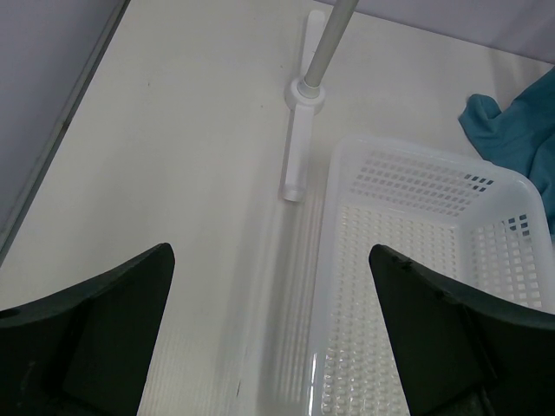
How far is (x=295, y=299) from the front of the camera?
40.9 centimetres

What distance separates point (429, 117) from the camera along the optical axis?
56.5 centimetres

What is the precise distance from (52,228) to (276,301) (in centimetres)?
27.7

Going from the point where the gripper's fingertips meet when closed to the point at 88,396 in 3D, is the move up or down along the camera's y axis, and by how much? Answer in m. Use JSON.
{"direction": "down", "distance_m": 0.027}

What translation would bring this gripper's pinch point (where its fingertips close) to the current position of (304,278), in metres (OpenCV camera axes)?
(0.034, 0.065, 0.271)

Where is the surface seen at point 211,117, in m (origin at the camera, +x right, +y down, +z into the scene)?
(-0.098, -0.136, 0.490)

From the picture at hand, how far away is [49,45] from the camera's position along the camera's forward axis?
1.457ft

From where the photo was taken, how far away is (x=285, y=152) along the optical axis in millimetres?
483

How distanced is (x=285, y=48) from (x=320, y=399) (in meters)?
0.520

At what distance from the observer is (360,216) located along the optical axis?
1.521ft

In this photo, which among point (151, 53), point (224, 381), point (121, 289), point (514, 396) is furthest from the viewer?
point (151, 53)

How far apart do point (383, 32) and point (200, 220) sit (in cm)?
50.1

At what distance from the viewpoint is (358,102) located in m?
0.551

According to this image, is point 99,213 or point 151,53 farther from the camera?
point 151,53

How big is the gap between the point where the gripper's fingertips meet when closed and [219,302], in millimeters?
267

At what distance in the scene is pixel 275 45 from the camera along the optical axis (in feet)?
1.864

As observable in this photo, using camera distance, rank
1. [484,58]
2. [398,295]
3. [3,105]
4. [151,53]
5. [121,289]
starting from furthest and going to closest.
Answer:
1. [484,58]
2. [151,53]
3. [3,105]
4. [398,295]
5. [121,289]

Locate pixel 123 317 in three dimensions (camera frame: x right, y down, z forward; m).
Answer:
(-0.047, 0.032, 0.101)

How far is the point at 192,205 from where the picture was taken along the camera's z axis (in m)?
0.433

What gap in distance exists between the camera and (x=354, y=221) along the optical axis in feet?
1.506

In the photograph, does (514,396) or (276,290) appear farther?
(276,290)

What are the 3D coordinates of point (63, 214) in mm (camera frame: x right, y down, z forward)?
(-258, 4, 401)

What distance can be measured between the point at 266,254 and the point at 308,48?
0.354 m

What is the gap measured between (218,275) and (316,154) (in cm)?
22.4

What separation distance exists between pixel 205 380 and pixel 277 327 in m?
0.096

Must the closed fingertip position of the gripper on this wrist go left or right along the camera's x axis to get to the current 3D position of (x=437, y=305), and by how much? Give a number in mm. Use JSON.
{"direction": "right", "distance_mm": 46}

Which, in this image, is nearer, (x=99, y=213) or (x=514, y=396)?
(x=514, y=396)
